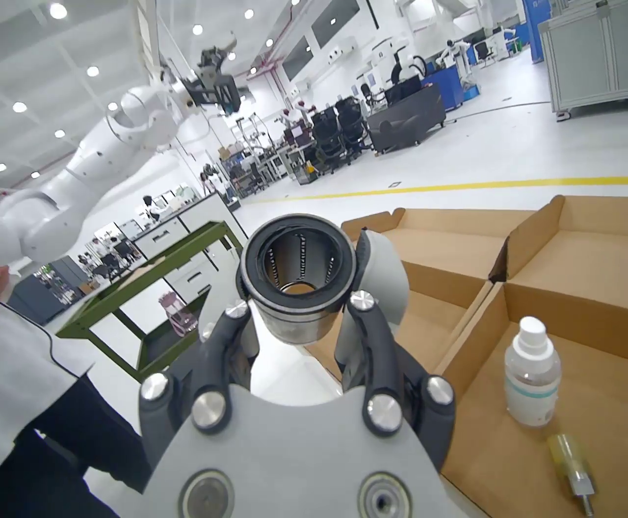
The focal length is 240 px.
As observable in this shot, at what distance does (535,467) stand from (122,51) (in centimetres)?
638.5

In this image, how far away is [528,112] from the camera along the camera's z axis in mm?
2122

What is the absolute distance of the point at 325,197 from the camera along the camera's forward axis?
3291 millimetres

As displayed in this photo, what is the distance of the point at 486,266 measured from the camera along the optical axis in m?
0.30

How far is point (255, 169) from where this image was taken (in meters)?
6.05

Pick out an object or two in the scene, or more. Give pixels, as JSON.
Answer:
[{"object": "short yellow-and-metal fitting", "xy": [571, 463]}, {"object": "bearing sleeve", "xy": [298, 274]}]

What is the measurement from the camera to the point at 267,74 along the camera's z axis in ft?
20.55

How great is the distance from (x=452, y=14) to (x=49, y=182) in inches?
212.74

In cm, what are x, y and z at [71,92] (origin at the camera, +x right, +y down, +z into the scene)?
(-443.6, -302.5, 412.2)

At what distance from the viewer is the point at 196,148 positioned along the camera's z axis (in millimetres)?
5754

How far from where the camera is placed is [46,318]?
14.995 feet

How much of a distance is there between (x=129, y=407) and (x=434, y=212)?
2235 millimetres

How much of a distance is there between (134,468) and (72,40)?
18.098ft

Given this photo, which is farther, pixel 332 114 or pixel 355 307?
pixel 332 114

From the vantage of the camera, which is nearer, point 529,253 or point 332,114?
point 529,253

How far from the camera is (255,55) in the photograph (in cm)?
582.1

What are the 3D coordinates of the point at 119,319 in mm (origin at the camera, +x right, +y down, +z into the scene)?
(-914, 346, 1145)

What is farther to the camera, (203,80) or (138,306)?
(138,306)
